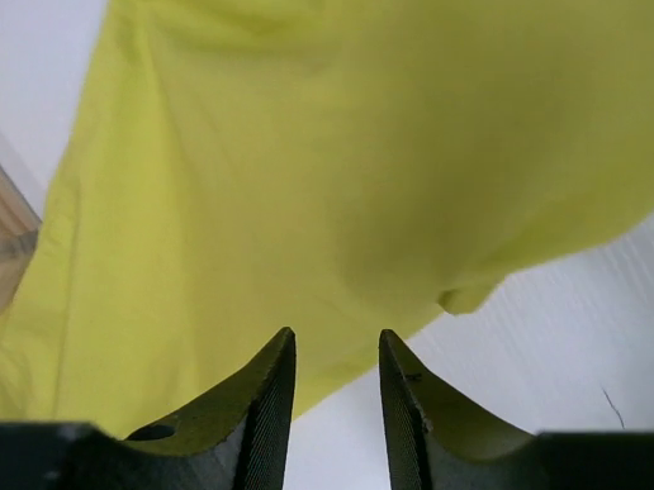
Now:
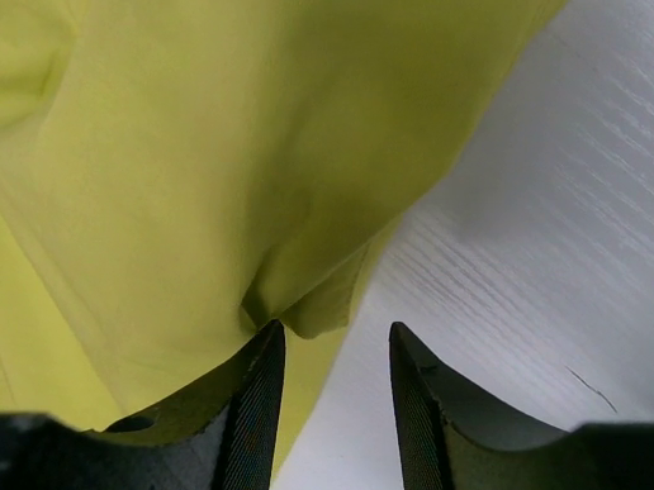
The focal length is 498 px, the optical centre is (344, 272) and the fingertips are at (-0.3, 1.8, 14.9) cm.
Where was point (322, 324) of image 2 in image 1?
[465, 306]
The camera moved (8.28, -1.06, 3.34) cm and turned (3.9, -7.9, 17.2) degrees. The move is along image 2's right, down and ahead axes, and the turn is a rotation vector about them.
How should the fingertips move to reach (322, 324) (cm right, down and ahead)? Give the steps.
Same point in image 1: (465, 306)
Lens distortion: small
With the camera's turn undone = (465, 306) rotated by (-3.9, 7.9, -17.2) degrees = (551, 292)
Disparity in x = 551 − 322 = 229 px
Pixels from centre = 551 − 344 = 207 px
Depth = (focal length × move right − pixels from centre × move ahead) / disparity = (498 × 8.28 − 207 × 3.34) / 229 = (4123.44 − 691.38) / 229 = 3432.06 / 229 = 15.0 cm
Right of the camera = (x − centre x) × depth / focal length = (322 − 344) × 15.0 / 498 = -0.7 cm
Down from the camera = (y − centre y) × depth / focal length = (324 − 272) × 15.0 / 498 = 1.6 cm
From the fingertips = (right, down, depth) − fingertips = (-0.7, 1.6, 15.0) − (-0.3, 1.8, 14.9) = (-0.4, -0.2, 0.1) cm
Between the fingers? yes
